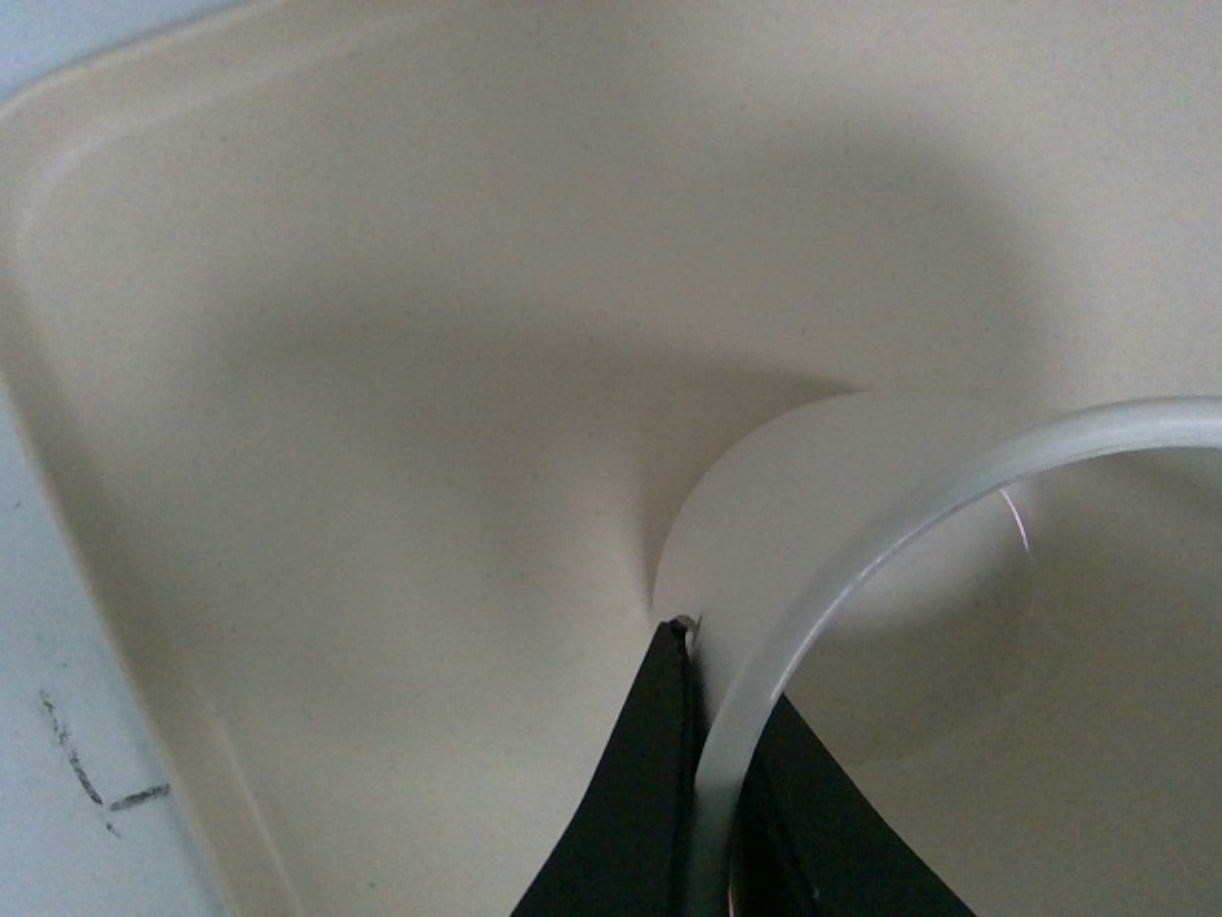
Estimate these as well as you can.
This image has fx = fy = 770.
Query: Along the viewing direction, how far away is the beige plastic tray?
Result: Approx. 5.9 in
